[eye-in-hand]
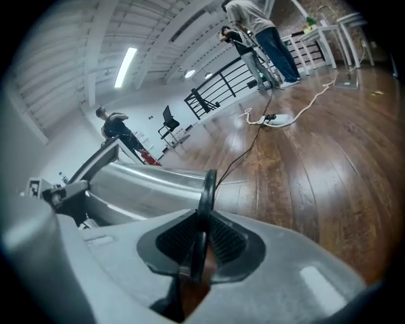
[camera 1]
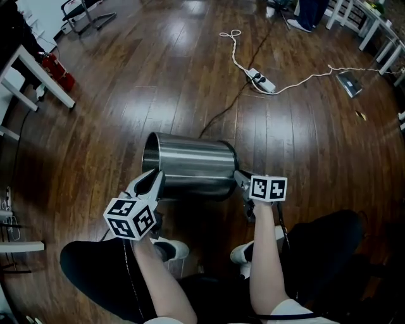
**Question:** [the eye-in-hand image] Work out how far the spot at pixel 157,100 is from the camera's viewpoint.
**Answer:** 3.51 m, roughly.

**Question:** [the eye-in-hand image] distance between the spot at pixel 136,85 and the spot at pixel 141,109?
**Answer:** That's roughly 0.99 m.

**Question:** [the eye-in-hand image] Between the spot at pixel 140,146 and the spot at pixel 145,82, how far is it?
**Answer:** Best guess: 3.70 m.

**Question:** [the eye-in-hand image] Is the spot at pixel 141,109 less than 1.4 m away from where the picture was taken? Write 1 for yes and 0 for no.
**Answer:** 0

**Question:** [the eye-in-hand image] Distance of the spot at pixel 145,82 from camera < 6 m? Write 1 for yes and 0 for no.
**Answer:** 1

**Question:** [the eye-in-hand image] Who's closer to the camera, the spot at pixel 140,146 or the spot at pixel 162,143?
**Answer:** Pretty sure it's the spot at pixel 140,146.

